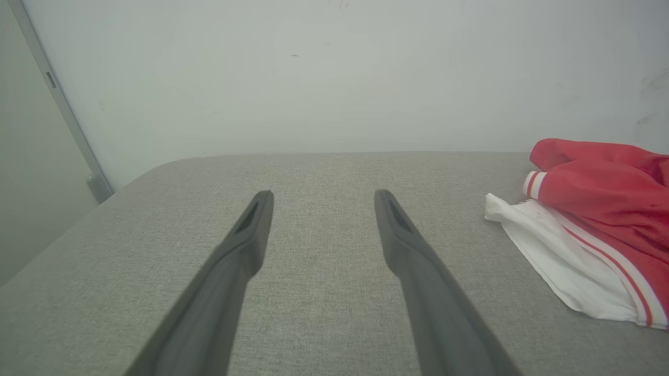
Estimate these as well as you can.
**Need depth of the point at [219, 301] from the camera. (Unit: cm)**
approx. 6.3 centimeters

**Need depth of the point at [474, 45] from the camera. (Unit: cm)**
approx. 53.2 centimeters

**Need depth of the point at [579, 57] from the camera. (Unit: cm)**
approx. 52.9 centimeters

